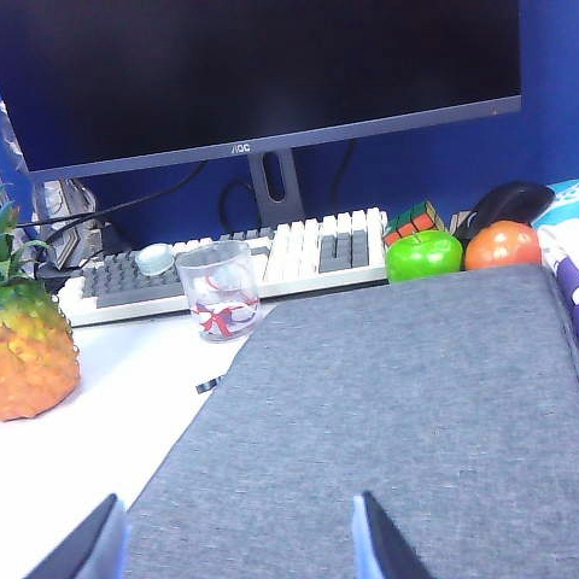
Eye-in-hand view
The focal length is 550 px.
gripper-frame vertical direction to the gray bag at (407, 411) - down
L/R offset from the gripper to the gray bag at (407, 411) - right 8.2cm
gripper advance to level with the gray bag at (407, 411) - 21.3cm
